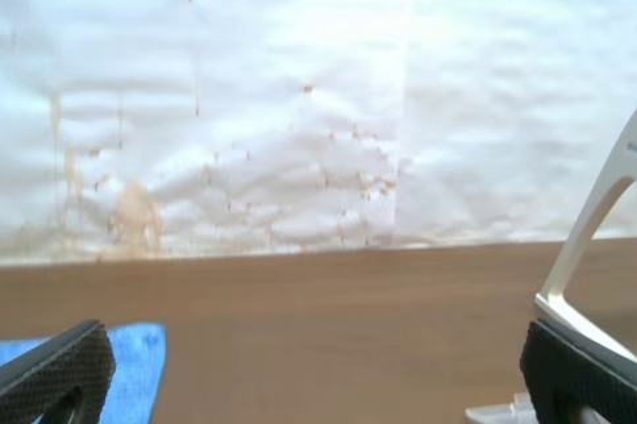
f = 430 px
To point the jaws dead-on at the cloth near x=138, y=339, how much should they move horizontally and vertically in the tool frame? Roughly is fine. 19 cm to the left and 27 cm down
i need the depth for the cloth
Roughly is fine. Around 45 cm
